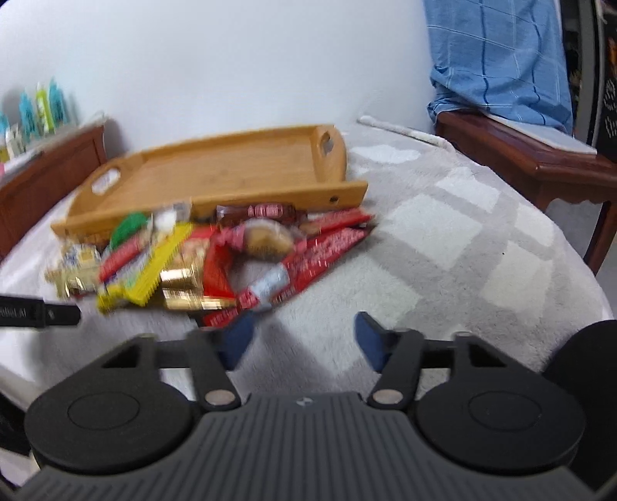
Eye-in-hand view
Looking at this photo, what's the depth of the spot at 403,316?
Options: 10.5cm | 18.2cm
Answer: 18.2cm
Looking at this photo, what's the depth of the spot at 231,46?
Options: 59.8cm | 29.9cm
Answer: 59.8cm
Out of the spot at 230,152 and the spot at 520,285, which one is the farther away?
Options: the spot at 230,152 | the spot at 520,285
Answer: the spot at 230,152
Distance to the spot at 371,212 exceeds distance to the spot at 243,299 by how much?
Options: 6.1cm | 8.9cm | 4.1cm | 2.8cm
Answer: 8.9cm
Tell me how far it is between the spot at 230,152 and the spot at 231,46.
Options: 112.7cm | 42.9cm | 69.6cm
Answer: 42.9cm
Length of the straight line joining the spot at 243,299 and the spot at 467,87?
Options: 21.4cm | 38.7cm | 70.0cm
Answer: 70.0cm
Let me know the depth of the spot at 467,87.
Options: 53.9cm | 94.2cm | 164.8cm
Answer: 53.9cm
